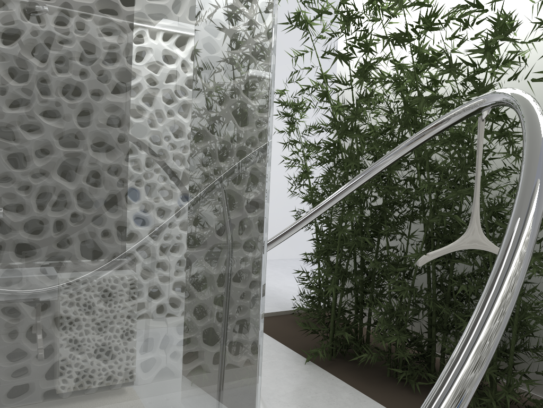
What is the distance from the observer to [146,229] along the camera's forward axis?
1.46m

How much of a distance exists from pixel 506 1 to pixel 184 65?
368 cm

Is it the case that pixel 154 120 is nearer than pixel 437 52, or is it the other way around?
pixel 154 120

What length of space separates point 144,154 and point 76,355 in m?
0.63

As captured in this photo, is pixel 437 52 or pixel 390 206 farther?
pixel 390 206

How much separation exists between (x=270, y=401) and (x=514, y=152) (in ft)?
7.95

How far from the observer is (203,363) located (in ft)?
5.20

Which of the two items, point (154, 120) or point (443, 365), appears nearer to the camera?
point (154, 120)

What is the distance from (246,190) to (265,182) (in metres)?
0.08

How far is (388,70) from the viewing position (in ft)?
17.3

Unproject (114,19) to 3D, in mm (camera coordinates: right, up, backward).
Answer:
(-460, 537, -1375)

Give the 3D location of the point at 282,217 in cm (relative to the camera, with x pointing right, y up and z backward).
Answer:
(24, -27, -987)

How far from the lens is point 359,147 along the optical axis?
13.1 feet

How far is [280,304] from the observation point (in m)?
6.20

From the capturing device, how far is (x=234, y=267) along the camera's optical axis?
1622 mm

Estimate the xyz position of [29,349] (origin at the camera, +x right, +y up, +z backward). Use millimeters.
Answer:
(-676, -406, -1317)

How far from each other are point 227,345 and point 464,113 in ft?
4.05

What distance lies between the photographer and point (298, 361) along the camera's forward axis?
13.9ft

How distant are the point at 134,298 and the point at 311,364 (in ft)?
10.0

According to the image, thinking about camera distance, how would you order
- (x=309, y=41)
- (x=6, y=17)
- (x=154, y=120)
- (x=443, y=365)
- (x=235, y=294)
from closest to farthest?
1. (x=6, y=17)
2. (x=154, y=120)
3. (x=235, y=294)
4. (x=443, y=365)
5. (x=309, y=41)

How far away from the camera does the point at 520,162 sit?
392 centimetres

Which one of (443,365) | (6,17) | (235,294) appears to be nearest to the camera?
(6,17)

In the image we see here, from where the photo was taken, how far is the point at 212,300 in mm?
1588
